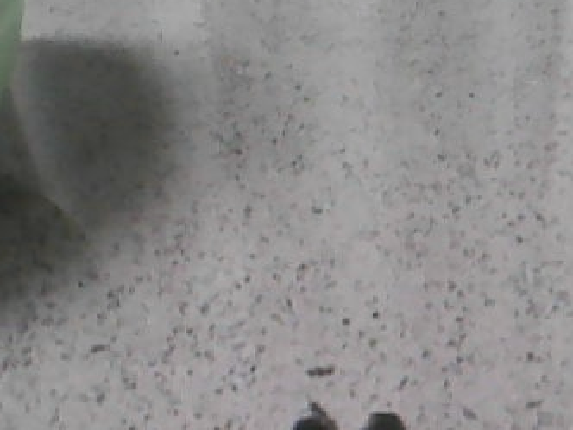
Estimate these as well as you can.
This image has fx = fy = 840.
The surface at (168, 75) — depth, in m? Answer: about 0.336 meters
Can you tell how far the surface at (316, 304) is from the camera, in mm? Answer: about 210 millimeters
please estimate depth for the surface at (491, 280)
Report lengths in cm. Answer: about 21.0 centimeters
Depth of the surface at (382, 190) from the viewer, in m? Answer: about 0.251 meters
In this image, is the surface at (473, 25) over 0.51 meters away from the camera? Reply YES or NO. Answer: NO
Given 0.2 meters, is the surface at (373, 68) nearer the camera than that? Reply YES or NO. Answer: NO
